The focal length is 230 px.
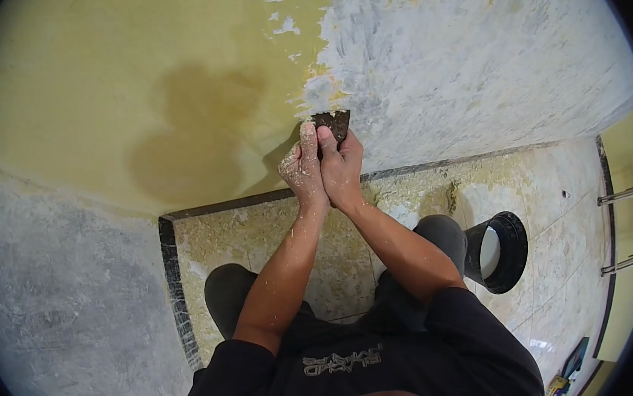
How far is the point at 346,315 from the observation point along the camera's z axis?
69.7cm

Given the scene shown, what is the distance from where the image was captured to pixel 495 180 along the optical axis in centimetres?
75.2

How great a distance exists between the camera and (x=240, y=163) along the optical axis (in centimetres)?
42.3

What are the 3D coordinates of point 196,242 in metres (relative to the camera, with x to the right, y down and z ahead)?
(-0.434, 0.166, 0.747)

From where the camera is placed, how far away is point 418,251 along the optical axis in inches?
12.75

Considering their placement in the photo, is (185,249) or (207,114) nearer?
(207,114)

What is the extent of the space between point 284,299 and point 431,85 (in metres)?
0.380

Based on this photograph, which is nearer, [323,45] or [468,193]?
[323,45]

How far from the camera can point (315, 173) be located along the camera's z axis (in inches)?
12.62

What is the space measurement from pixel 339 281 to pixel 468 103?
61.7cm

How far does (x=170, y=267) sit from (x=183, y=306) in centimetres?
16.1

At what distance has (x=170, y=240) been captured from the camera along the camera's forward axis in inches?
28.32

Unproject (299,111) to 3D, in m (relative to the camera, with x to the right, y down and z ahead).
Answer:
(-0.022, -0.114, 0.291)

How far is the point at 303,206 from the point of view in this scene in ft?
1.127

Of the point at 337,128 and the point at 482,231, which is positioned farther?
the point at 482,231

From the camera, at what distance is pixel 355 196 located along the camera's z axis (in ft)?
1.077

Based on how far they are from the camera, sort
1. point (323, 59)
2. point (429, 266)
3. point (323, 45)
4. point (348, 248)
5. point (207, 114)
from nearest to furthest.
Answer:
point (323, 45), point (323, 59), point (207, 114), point (429, 266), point (348, 248)

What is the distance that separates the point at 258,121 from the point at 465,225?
31.57 inches

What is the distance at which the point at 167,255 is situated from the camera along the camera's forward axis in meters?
0.676

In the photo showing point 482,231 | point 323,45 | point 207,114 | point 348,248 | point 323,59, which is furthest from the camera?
point 348,248

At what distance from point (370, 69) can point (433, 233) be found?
0.968 feet

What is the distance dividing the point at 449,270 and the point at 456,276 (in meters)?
0.019

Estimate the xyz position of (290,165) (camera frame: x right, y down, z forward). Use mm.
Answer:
(-38, -46, 333)
